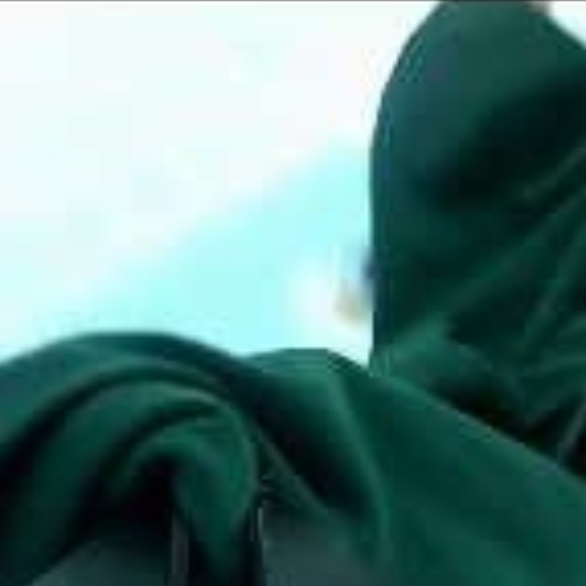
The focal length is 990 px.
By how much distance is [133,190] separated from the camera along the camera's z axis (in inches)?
29.80

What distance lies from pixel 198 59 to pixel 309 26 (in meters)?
0.154

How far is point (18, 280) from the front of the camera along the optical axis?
2.168ft

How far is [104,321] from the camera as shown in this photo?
67.9 cm

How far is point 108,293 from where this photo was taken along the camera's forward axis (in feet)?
2.274

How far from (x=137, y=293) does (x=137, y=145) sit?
0.465 feet

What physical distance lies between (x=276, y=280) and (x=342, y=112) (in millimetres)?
226

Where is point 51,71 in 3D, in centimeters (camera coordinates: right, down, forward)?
(-19.3, -17.7, 79.1)

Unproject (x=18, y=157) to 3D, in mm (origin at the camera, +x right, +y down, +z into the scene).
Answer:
(-201, -99, 719)

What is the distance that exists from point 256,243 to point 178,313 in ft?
0.357

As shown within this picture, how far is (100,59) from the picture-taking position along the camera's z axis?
0.825 m

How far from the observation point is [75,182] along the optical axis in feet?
2.404

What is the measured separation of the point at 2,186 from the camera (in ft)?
2.285

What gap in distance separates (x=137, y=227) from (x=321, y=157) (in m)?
0.216

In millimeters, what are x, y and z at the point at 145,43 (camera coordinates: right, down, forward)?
(-128, -216, 861)

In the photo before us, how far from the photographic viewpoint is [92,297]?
0.684m

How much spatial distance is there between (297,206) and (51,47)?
0.787 feet

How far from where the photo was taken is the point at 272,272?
0.786 meters
